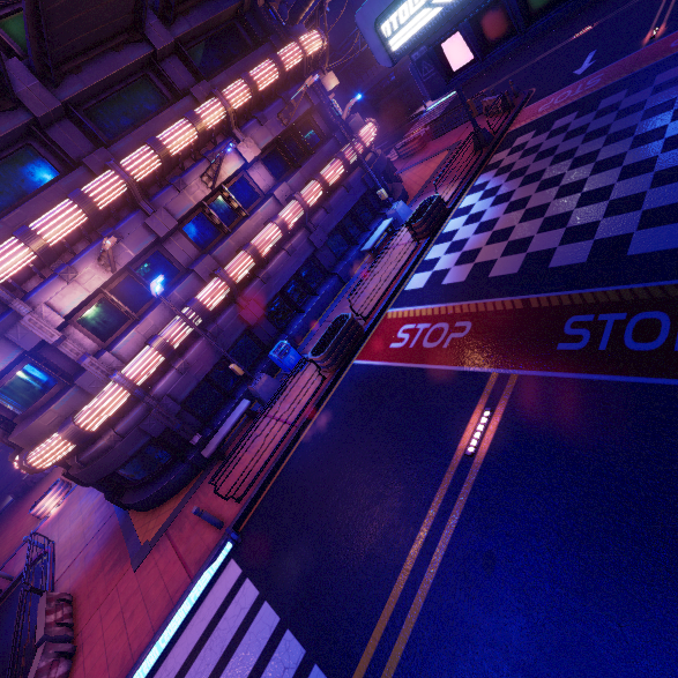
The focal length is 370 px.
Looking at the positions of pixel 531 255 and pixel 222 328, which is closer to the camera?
pixel 531 255

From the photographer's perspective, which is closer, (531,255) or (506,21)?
(506,21)

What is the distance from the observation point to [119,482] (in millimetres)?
15391

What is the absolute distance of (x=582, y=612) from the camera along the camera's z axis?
5086mm

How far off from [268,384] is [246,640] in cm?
799

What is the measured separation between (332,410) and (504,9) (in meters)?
10.2

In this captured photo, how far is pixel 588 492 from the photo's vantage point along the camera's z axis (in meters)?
6.00

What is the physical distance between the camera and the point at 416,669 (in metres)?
5.84

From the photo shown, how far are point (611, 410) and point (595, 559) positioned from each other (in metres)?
2.58

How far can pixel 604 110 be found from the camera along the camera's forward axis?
14697mm

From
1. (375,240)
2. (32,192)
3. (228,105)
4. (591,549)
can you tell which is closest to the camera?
(591,549)

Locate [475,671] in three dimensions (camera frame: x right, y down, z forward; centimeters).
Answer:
(196, 478, 537)

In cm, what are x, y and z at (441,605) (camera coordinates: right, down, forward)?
(171, 444, 621)

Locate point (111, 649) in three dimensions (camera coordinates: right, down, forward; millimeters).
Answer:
(-6283, 8570, 10394)

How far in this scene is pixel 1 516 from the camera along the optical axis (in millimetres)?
29984

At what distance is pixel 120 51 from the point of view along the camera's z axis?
1279 centimetres

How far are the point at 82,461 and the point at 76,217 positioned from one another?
843 cm

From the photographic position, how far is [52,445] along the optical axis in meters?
11.7

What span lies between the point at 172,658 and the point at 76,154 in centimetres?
1509

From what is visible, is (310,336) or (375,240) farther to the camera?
(375,240)

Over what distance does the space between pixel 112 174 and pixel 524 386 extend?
13.6 metres

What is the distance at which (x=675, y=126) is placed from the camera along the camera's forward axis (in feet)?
36.6

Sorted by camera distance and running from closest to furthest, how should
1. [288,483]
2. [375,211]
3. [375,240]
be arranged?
[288,483]
[375,240]
[375,211]
